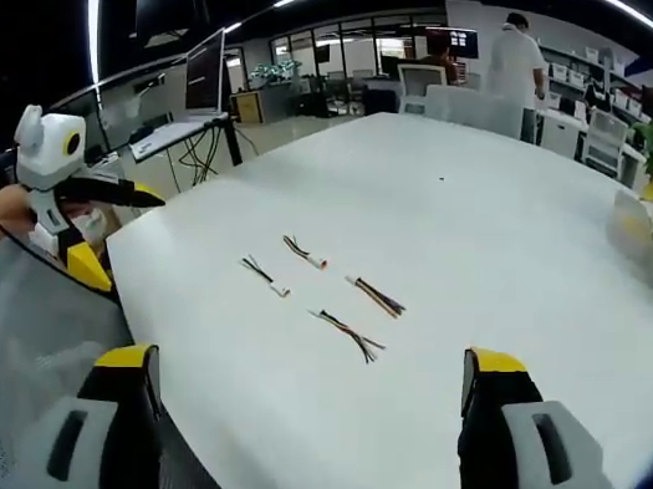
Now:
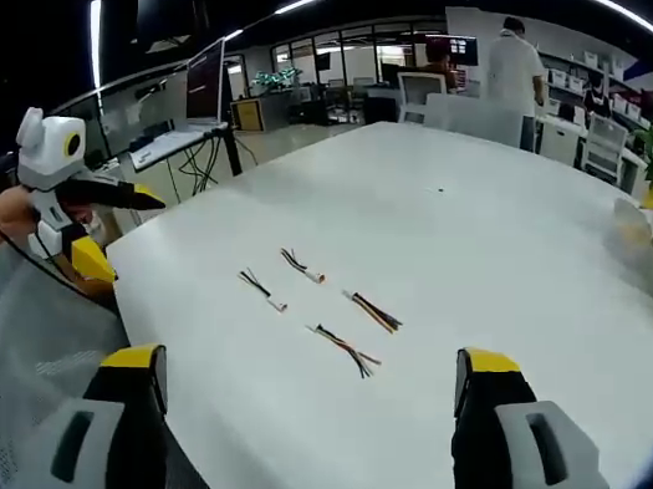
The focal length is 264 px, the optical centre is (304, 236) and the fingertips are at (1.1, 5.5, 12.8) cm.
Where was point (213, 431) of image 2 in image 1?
[213, 423]
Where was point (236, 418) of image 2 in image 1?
[237, 409]
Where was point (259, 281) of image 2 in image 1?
[261, 267]
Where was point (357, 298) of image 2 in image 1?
[360, 283]
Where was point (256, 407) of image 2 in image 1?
[258, 396]
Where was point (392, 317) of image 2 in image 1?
[396, 302]
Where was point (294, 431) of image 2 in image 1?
[296, 419]
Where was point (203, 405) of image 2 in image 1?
[200, 399]
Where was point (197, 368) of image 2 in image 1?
[195, 361]
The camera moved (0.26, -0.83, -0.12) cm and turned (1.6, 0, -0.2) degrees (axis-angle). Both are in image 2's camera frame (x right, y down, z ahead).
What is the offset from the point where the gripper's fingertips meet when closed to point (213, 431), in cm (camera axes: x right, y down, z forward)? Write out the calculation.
Same point in image 1: (213, 423)
Lens distortion: too large to triangulate
Depth by eye ~ 18.0 cm
Right of the camera ~ -8.3 cm
Down from the camera ~ 17.7 cm
From the fingertips = (right, down, depth) - fingertips = (-8.3, 17.7, 18.0) - (1.1, 5.5, 12.8) = (-9.4, 12.2, 5.2) cm
Is that point where the fingertips would close? no
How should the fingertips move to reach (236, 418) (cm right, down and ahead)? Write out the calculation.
Same point in image 1: (237, 409)
Lens distortion: too large to triangulate
Depth by eye ~ 19.2 cm
Right of the camera ~ -6.2 cm
Down from the camera ~ 16.6 cm
From the fingertips = (right, down, depth) - fingertips = (-6.2, 16.6, 19.2) - (1.1, 5.5, 12.8) = (-7.3, 11.1, 6.4) cm
Is that point where the fingertips would close? no
